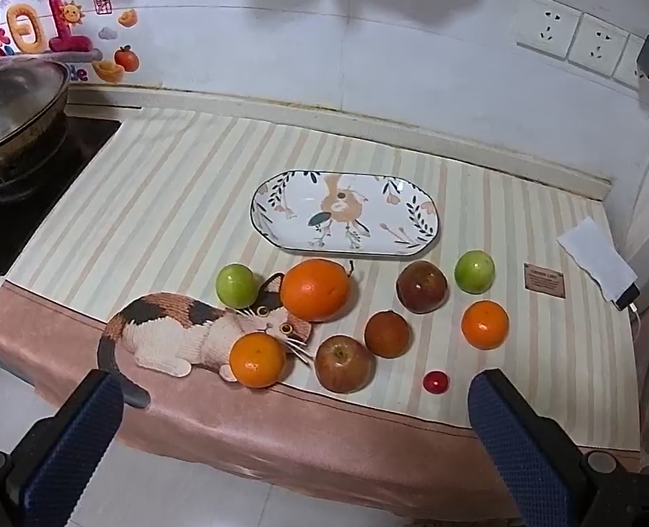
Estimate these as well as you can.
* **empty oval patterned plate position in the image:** [346, 212]
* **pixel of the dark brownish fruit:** [387, 334]
